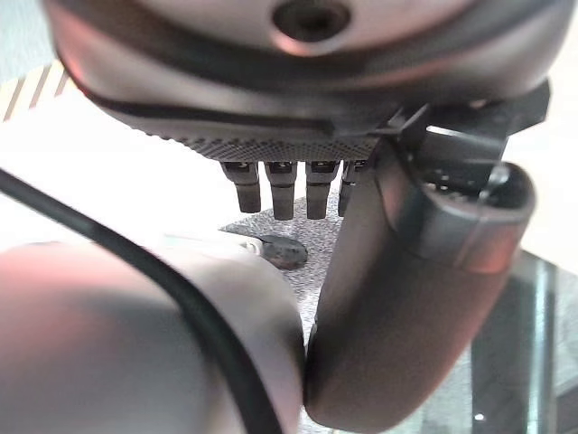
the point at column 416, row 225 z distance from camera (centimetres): 5
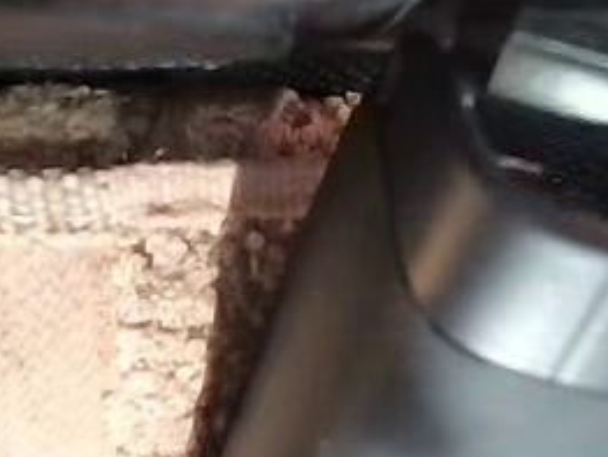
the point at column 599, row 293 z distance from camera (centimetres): 5
